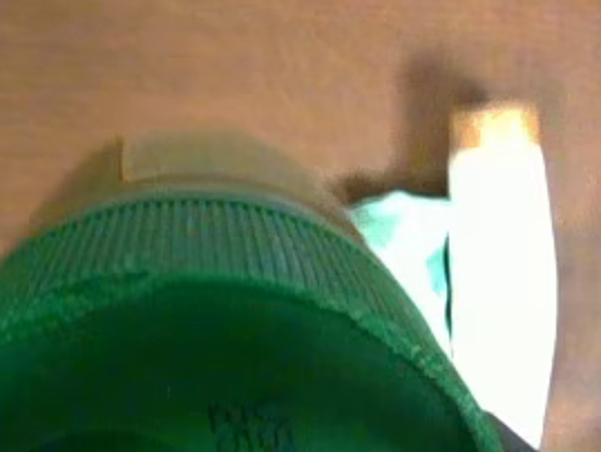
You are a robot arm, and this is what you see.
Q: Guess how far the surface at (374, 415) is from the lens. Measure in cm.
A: 7.1 centimetres
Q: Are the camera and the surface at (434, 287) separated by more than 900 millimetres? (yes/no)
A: no
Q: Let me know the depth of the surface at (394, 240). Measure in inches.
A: 16.9 inches
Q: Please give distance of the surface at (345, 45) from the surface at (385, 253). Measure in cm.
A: 13.1 centimetres
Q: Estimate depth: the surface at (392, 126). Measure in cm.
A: 46.4 centimetres
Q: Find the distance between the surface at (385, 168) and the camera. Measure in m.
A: 0.462 metres
